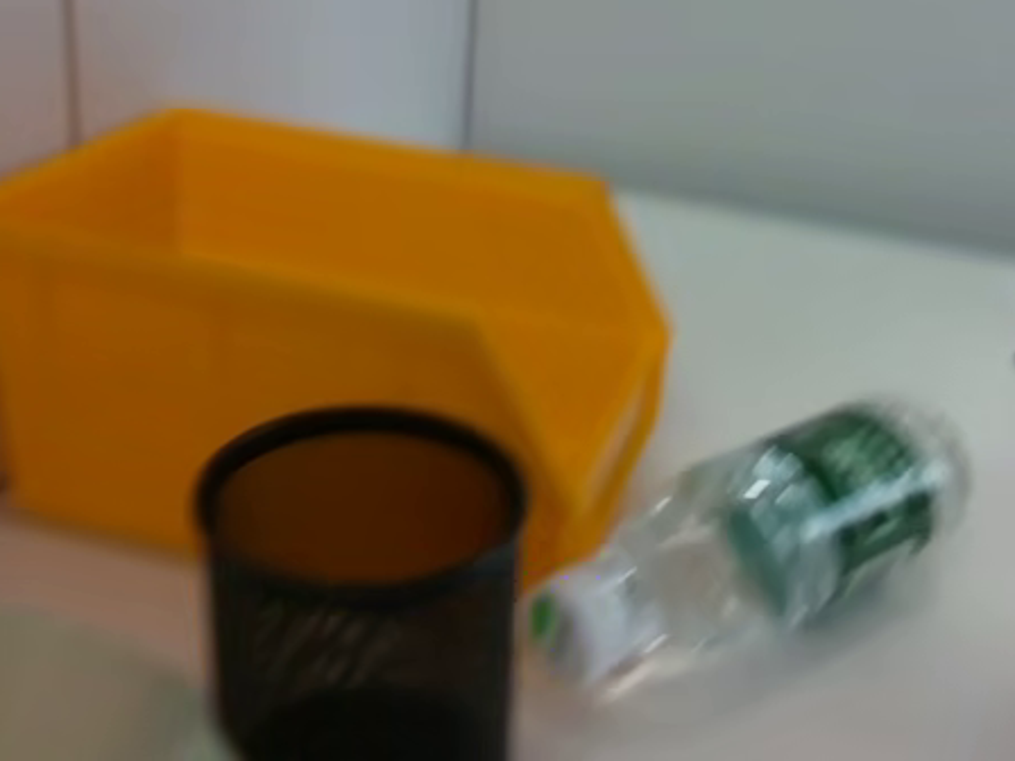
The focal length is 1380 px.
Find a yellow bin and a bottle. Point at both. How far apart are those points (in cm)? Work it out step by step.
Yellow bin: pixel (202, 275), depth ≈ 42.5 cm
Bottle: pixel (782, 528), depth ≈ 43.9 cm
Difference in the image plane ≈ 19.7 cm
Depth difference = 43.9 − 42.5 = 1.4 cm
Total distance = √(difference in the image plane² + depth difference²) = √(19.7² + 1.4²) = 19.7 cm
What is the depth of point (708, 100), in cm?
88.7
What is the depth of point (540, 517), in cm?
42.5
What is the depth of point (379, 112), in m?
0.787
